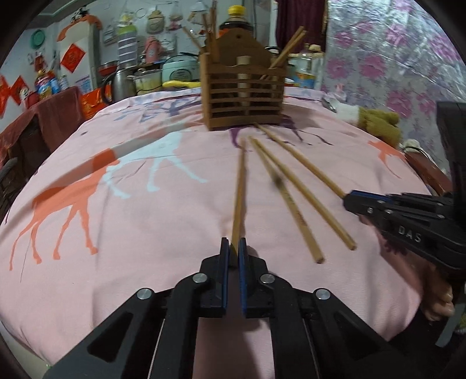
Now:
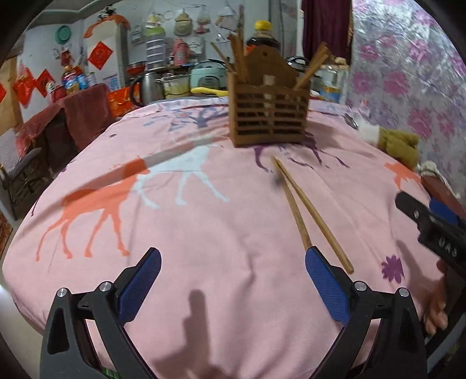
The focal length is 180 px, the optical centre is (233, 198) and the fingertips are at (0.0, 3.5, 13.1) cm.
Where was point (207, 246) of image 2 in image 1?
[183, 233]
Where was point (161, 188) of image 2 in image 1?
[132, 176]
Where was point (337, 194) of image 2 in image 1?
[324, 170]
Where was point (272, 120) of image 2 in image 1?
[248, 101]
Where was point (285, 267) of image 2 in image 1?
[279, 247]
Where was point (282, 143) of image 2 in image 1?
[258, 125]
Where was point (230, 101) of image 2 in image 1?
[203, 84]
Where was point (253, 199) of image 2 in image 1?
[232, 179]
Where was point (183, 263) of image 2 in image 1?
[157, 255]
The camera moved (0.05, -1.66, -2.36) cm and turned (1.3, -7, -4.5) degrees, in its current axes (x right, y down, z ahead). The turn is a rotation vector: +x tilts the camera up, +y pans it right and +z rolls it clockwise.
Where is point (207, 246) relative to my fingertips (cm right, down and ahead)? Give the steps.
In image 1: (183, 233)
Lens distortion: small
With the camera's turn undone = (183, 233) rotated by (-1.3, 7, 4.5) degrees = (203, 233)
Disparity in y = 233 - 246 = -13 px
Pixels from centre = 233 - 198 = 35 px
Depth = (focal length * move down - pixels from centre * move ahead) / disparity = (180 * (-1.66) - 35 * (-2.36)) / (-13) = (-298.8 - (-82.6)) / (-13) = -216.2 / (-13) = 16.6 cm
Right of the camera ~ -2.6 cm
Down from the camera ~ 4.6 cm
From the fingertips = (right, down, depth) - fingertips = (-2.6, 4.6, 16.6) - (0.0, 3.5, 13.1) = (-2.6, 1.1, 3.5) cm
Between the fingers? no
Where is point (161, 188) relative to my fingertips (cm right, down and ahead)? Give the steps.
In image 1: (132, 176)
Lens distortion: too large to triangulate
Depth ~ 22.7 cm
Right of the camera ~ -9.7 cm
Down from the camera ~ -1.4 cm
From the fingertips = (right, down, depth) - fingertips = (-9.7, -1.4, 22.7) - (0.0, 3.5, 13.1) = (-9.7, -4.9, 9.6) cm
Between the fingers? no
